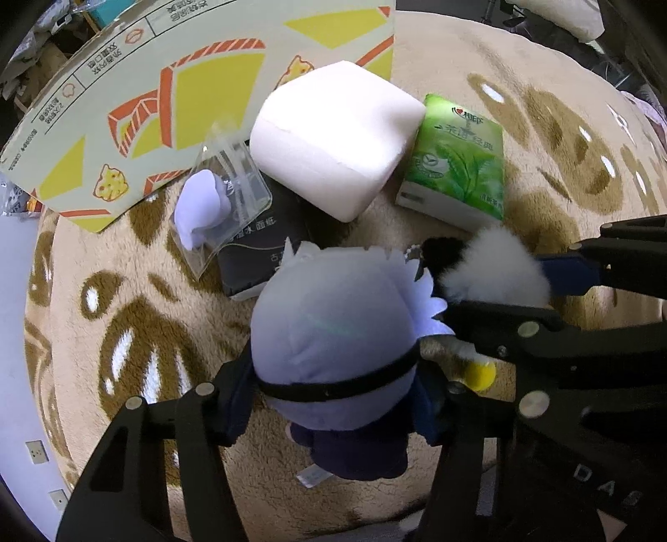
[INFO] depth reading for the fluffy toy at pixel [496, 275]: 3.3 inches.
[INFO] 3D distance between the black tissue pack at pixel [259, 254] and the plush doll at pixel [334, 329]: 2.2 inches.
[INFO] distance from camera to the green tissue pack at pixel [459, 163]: 4.0 inches.
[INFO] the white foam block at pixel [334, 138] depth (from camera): 2.9 inches.
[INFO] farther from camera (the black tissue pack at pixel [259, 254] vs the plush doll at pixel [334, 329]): The black tissue pack.
